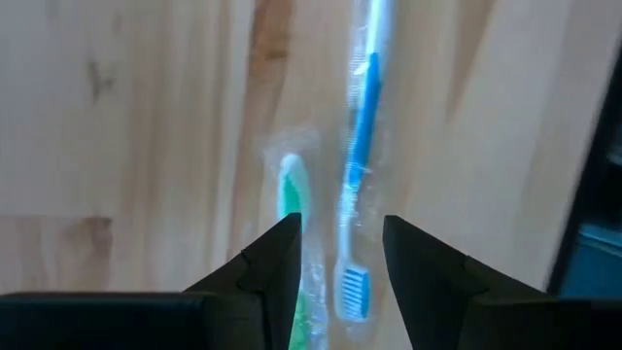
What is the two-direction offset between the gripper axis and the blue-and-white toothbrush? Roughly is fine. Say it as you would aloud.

zero inches to the right; two inches down

